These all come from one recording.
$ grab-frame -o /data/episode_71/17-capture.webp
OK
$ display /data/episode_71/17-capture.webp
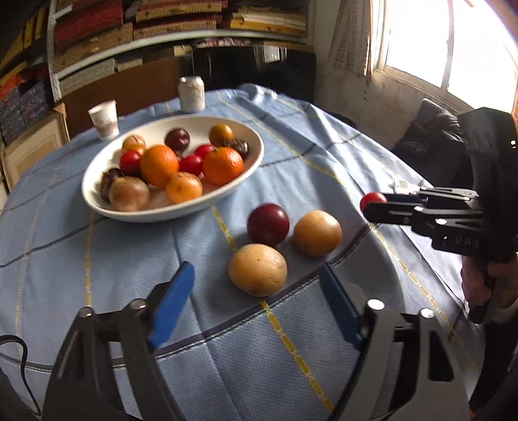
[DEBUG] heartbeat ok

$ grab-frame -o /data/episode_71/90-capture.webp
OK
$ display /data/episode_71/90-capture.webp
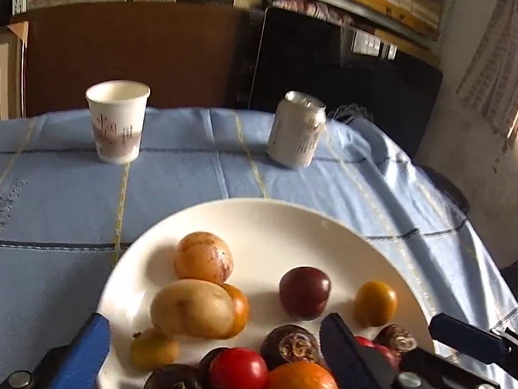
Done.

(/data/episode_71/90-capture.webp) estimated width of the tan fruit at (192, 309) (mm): 35
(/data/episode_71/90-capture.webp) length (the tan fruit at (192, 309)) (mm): 51
